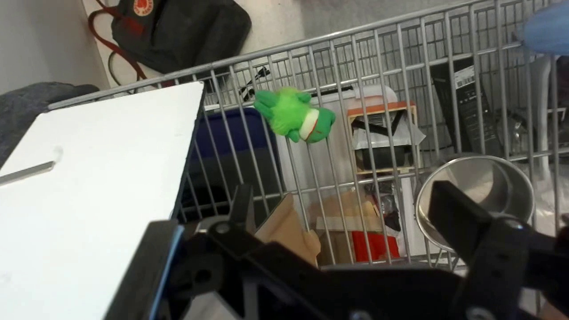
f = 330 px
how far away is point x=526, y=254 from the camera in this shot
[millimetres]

approx. 94 mm

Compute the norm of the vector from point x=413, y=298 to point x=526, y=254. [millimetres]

approx. 38 mm

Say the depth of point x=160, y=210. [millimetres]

approx. 268 mm

